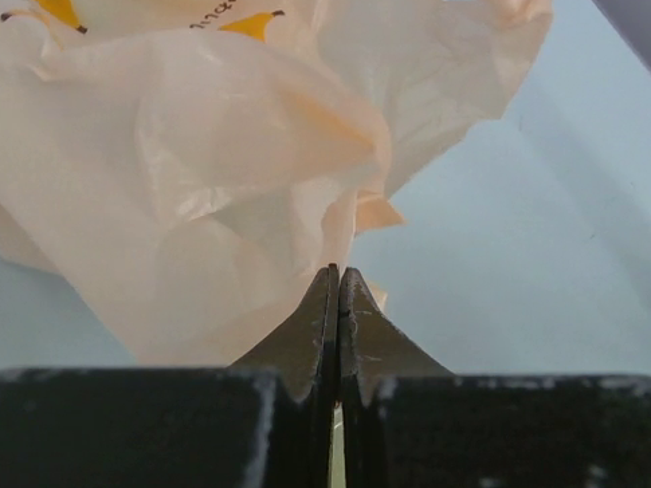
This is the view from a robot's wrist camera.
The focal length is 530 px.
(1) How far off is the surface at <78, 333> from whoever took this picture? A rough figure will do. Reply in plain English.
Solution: 35 centimeters or so.
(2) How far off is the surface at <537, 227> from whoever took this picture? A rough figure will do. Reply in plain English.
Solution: 51 centimeters or so.
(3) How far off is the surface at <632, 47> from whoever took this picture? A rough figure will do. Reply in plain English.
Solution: 66 centimeters or so.
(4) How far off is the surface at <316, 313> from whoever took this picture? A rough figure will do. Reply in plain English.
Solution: 11 centimeters or so.
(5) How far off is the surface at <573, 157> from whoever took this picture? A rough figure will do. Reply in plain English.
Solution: 55 centimeters or so.
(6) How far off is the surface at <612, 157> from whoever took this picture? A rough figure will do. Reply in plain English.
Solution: 57 centimeters or so.
